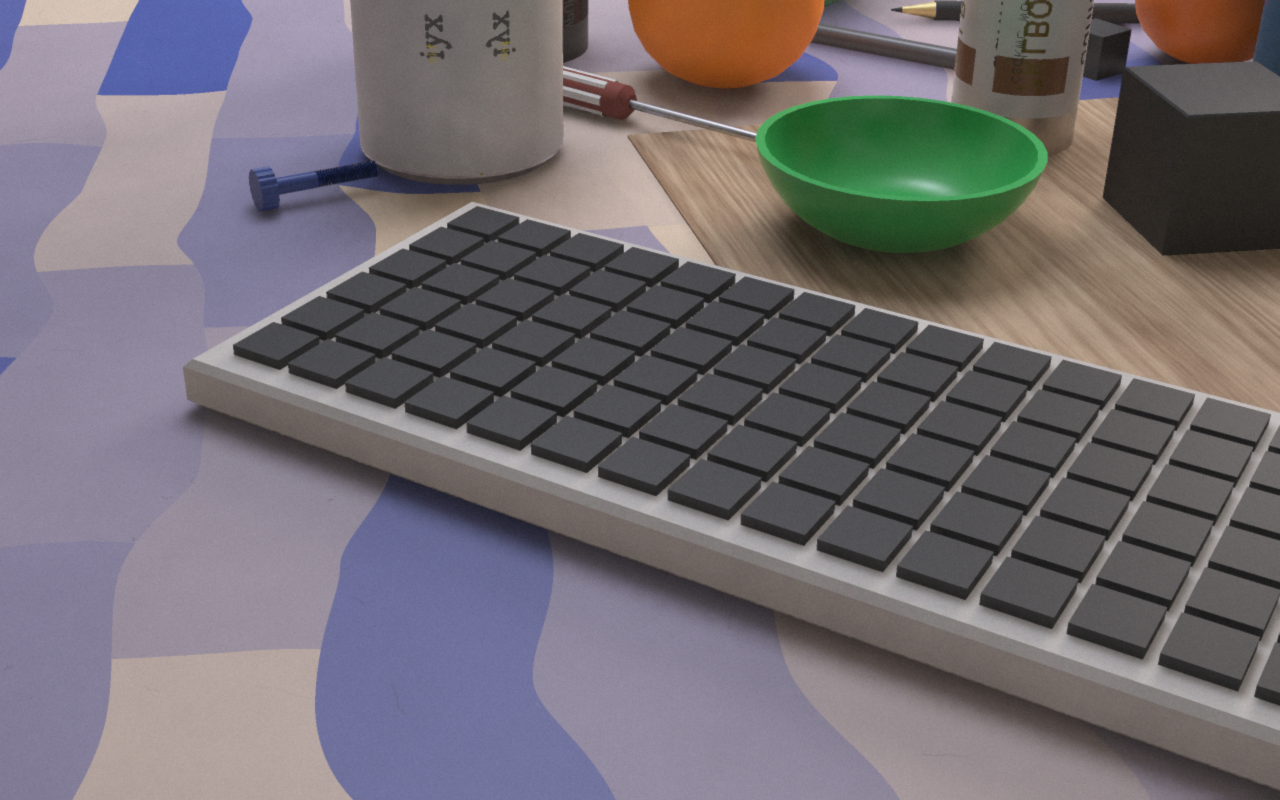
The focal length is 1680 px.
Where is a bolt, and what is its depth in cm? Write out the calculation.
Location: (274, 188)
Endpoints: (250, 191), (377, 168)
Size in pixels = sqrt((377 - 250)^2 + (191 - 168)^2) = 129 px
True size: about 4.5 cm
Distance from the camera = focal length * true size / size in pixels = 1680 * 4.5 / 129 = 58.6 cm
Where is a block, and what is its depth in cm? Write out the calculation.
Location: (1106, 50)
Endpoints: (1102, 78), (1111, 23)
Size in pixels = sqrt((1111 - 1102)^2 + (78 - 23)^2) = 56 px
True size: about 2.3 cm
Distance from the camera = focal length * true size / size in pixels = 1680 * 2.3 / 56 = 69.0 cm
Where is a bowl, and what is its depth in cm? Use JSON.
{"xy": [899, 165], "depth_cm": 58.4}
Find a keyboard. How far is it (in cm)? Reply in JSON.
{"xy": [812, 463], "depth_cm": 39.8}
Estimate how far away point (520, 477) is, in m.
0.398
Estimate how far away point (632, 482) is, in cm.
39.2
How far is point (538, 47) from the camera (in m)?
0.576
